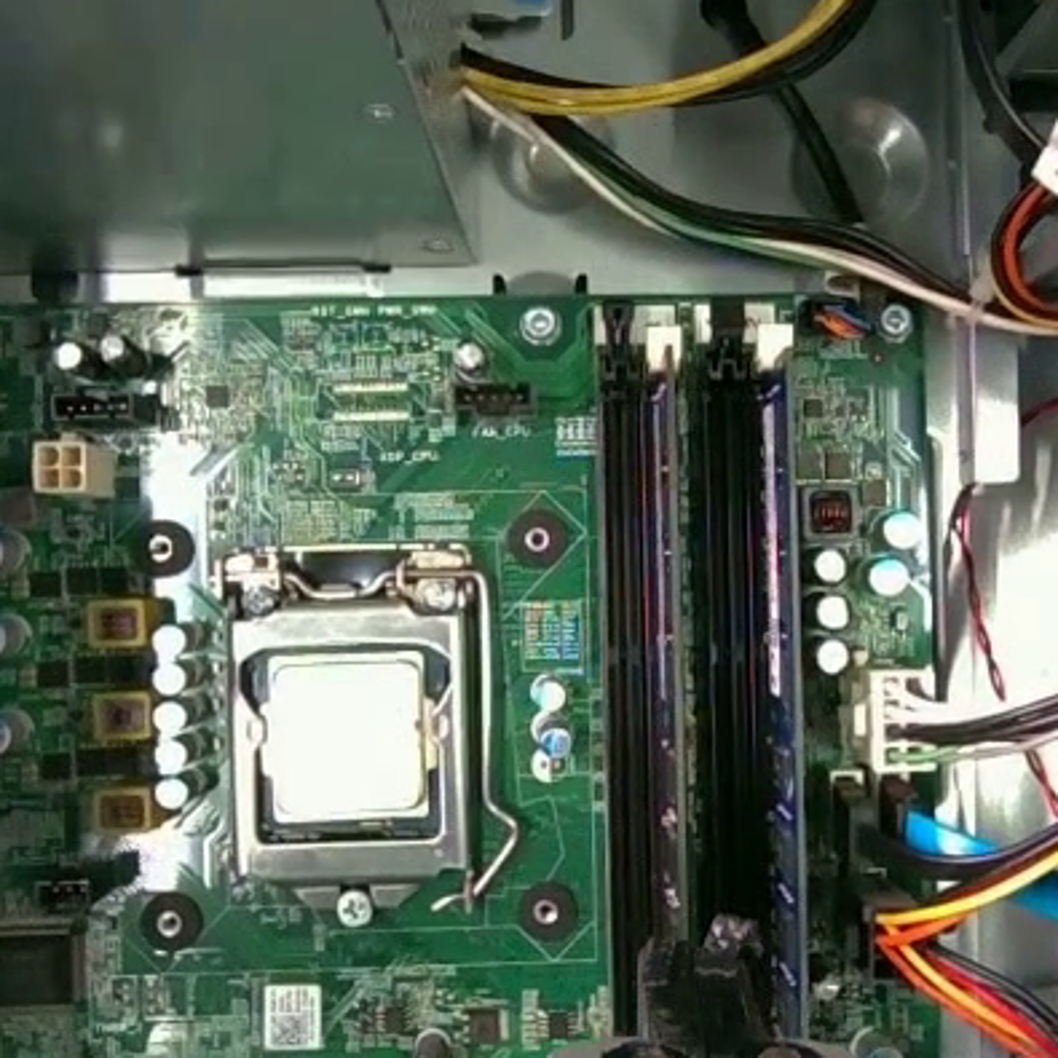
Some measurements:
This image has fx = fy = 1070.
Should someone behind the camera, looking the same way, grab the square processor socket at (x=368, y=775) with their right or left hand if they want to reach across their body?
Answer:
Right.
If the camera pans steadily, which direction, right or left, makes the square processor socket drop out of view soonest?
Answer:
Right.
